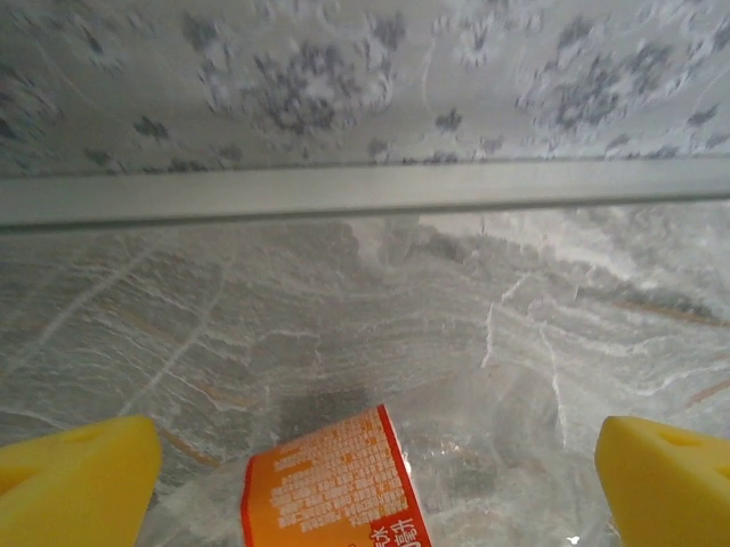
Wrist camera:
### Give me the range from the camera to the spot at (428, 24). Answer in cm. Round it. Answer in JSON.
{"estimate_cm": 13}

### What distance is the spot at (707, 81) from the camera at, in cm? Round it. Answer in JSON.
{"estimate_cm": 17}

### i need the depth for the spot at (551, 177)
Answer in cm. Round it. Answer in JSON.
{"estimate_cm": 20}

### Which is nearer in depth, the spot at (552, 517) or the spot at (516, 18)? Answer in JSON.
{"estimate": "spot at (516, 18)"}

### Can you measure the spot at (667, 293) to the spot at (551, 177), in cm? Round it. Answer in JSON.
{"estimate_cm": 7}

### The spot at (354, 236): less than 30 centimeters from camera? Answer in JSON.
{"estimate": true}

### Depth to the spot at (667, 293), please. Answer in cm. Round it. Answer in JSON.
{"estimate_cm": 19}

